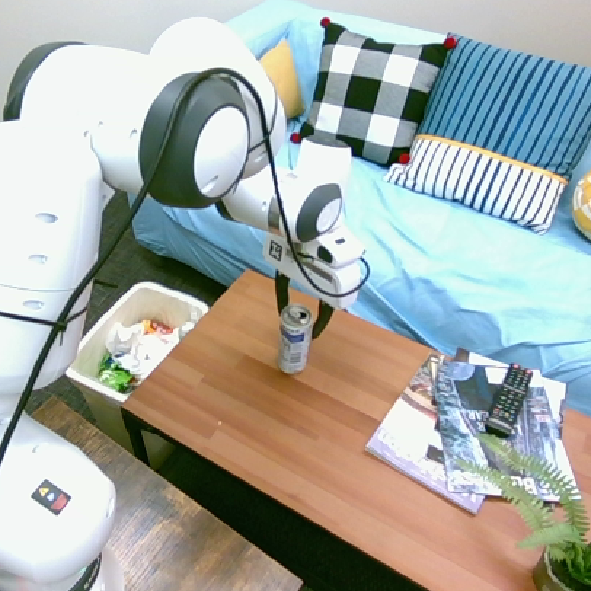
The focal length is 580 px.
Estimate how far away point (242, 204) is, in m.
0.83
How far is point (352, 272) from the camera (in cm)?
91.1
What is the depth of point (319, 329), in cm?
101.4
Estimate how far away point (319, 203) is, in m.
0.79
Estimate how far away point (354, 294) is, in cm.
93.2
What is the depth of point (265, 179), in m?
0.82
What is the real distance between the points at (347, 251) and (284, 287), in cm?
17.9
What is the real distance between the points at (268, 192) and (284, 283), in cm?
26.2
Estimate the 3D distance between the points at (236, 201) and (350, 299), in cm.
24.9
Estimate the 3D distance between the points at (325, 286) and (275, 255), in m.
0.12
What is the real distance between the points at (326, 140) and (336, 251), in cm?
16.6
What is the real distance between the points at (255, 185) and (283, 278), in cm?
25.9
